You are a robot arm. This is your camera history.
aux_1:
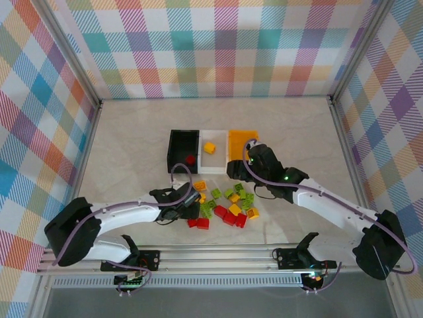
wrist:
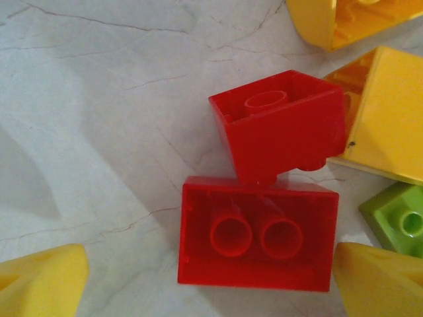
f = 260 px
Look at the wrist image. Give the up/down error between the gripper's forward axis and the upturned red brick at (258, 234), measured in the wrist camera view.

up: 1.5 centimeters

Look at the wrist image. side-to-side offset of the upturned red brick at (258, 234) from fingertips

right: 1.5 centimeters

